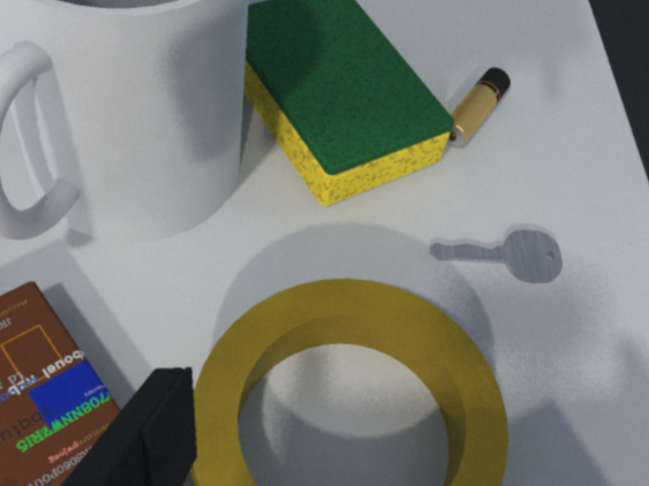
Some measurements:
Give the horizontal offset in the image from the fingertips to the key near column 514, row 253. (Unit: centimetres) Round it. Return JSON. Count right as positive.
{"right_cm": 4}
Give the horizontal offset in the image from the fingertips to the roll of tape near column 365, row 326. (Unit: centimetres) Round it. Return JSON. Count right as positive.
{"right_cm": -2}
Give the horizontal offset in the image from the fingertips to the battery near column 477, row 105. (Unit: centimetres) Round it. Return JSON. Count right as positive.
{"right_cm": 3}
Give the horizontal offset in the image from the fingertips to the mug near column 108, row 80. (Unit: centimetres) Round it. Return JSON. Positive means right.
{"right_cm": -10}
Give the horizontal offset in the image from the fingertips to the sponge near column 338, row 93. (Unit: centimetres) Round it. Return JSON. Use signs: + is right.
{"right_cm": -3}
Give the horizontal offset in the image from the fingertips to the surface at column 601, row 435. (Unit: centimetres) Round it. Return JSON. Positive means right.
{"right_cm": 7}
